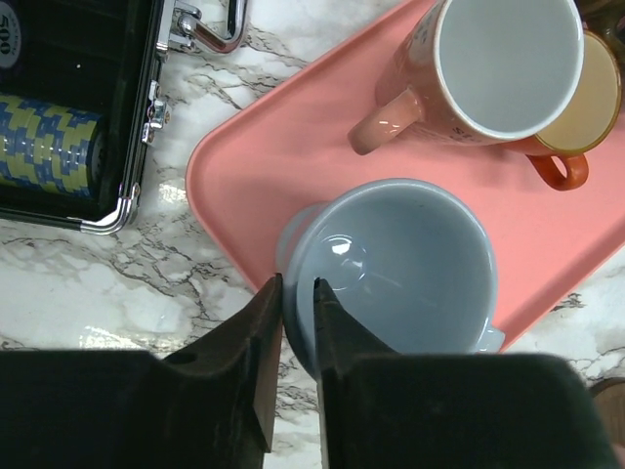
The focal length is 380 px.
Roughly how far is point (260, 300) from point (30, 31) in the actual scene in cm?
17.4
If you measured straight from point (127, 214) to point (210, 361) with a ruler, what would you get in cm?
12.8
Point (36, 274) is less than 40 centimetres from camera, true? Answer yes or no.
Yes.
